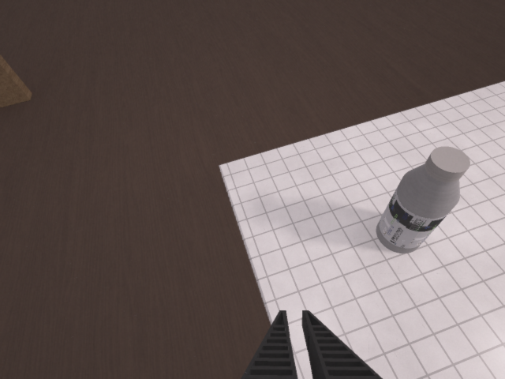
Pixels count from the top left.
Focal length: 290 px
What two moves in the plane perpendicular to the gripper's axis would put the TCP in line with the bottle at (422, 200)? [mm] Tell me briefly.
Just 132 mm to the right and 31 mm up.

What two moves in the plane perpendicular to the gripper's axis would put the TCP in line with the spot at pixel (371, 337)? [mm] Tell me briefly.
Just 96 mm to the right and 111 mm down.

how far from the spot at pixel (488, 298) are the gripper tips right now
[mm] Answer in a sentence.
I'd put it at 273 mm.

